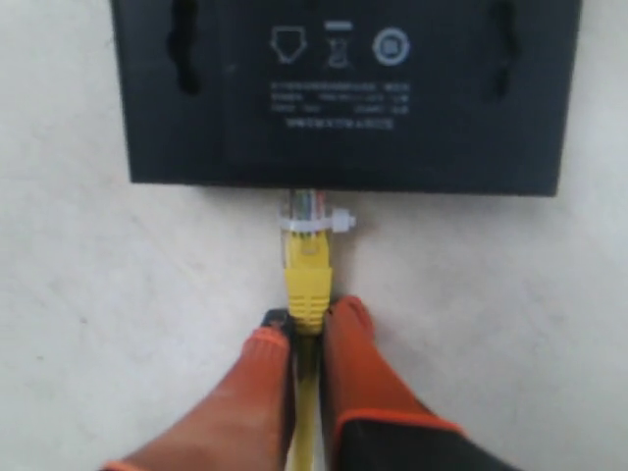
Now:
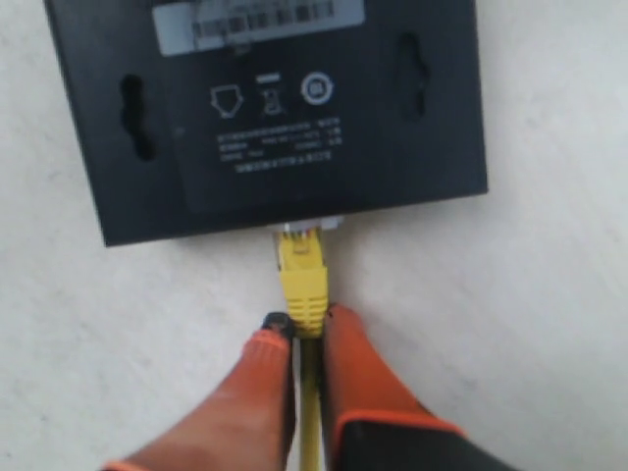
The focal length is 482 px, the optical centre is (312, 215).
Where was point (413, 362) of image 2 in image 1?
[497, 286]
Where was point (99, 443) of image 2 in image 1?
[140, 351]
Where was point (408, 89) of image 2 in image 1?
moved
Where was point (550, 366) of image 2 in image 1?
out of view
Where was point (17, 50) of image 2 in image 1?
out of view
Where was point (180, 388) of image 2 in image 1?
[233, 296]
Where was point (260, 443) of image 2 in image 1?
on the gripper
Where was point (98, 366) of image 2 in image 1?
[146, 265]
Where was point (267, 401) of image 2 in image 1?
on the gripper
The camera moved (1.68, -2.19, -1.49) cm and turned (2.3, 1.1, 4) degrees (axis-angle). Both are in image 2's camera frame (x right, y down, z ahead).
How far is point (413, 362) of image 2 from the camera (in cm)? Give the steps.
Match in image 1: (497, 286)
Lens distortion: small
Without the rotation = (497, 286) rotated by (-2.3, -1.1, -4) degrees = (493, 293)
Shift in x = 493 - 413 = 80 px
Pixels from centre = 493 - 312 = 181 px
Depth = (focal length × move right - pixels from centre × move ahead) / shift = (482 × 1.68 - 181 × (-1.49)) / 80 = (809.76 - (-269.69)) / 80 = 1079.45 / 80 = 13.5 cm
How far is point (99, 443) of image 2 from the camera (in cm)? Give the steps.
Match in image 1: (140, 351)
Lens distortion: small
Without the rotation = (140, 351) rotated by (-2.3, -1.1, -4) degrees = (138, 385)
Shift in y = 385 - 443 = -58 px
Pixels from centre = 385 - 215 = 170 px
Depth = (focal length × move down - pixels from centre × move ahead) / shift = (482 × (-2.19) - 170 × (-1.49)) / (-58) = (-1055.58 - (-253.3)) / (-58) = -802.28 / (-58) = 13.8 cm
